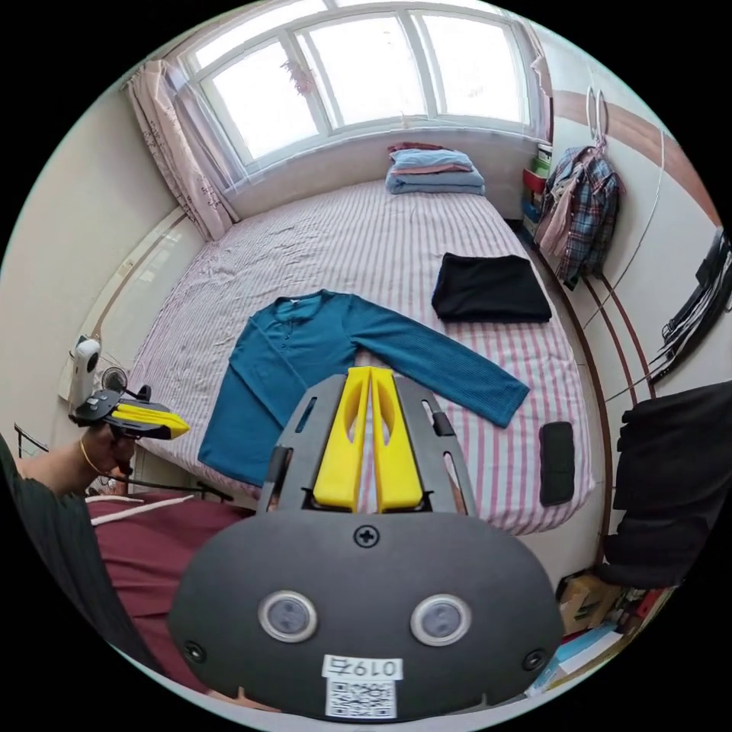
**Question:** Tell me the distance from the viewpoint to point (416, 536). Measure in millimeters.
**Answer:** 45 millimeters

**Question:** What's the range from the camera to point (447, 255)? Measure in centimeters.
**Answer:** 77.9 centimeters

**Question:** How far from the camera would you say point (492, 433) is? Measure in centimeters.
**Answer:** 52.4 centimeters

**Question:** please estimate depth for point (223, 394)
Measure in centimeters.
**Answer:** 83.2 centimeters

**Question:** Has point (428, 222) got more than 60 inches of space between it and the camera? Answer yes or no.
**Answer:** no

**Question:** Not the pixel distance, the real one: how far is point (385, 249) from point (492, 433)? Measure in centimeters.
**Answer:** 95.8 centimeters

